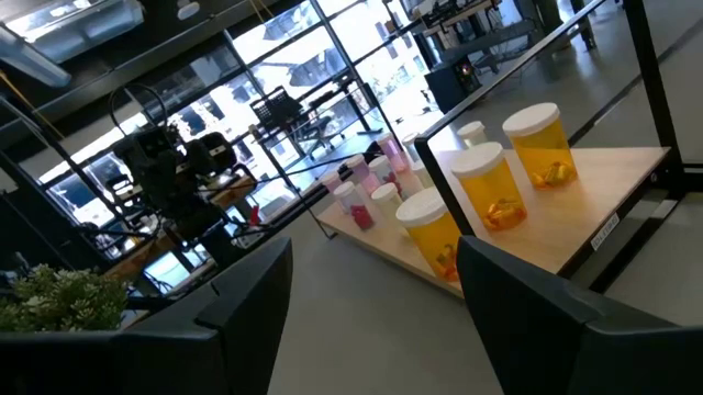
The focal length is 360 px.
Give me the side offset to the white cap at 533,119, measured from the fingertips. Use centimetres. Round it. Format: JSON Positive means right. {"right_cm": 15}
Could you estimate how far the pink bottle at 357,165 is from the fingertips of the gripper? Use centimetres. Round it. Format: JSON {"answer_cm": 31}
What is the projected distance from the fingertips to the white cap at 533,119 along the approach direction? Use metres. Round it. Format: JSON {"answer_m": 0.21}
